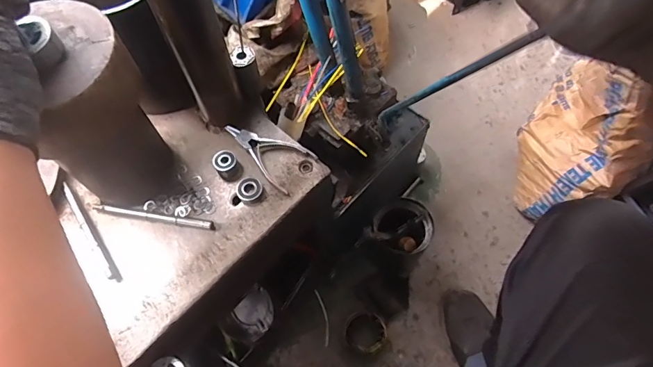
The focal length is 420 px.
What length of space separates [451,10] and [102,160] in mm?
1203

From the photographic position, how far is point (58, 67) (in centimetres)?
38.2

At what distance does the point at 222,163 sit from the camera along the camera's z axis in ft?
1.838

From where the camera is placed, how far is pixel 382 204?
1.048 m

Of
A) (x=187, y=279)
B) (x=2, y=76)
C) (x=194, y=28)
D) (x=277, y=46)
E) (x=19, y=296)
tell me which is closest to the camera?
(x=19, y=296)

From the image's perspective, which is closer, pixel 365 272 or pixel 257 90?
pixel 257 90

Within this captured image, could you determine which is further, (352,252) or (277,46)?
(352,252)

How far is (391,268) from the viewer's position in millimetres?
934

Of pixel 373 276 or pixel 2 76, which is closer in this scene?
pixel 2 76

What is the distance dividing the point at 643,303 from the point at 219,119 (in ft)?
1.844

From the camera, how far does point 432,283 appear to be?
3.087 feet

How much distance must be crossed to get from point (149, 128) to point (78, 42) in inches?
5.90

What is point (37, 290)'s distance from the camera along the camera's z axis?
10.01 inches

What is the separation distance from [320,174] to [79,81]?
0.301 m

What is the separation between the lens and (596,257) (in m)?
0.459

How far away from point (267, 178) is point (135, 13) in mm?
269

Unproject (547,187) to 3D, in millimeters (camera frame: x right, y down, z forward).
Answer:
(488, 8, 922)

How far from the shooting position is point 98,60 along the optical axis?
1.264ft

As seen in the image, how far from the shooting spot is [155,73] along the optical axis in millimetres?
584

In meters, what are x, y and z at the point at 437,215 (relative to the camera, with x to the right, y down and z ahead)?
(0.266, 0.078, 1.005)

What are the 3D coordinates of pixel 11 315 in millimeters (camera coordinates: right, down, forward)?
(-176, 73, 233)

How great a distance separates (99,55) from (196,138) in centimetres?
22.5

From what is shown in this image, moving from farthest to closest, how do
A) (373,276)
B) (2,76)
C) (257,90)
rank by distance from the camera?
1. (373,276)
2. (257,90)
3. (2,76)
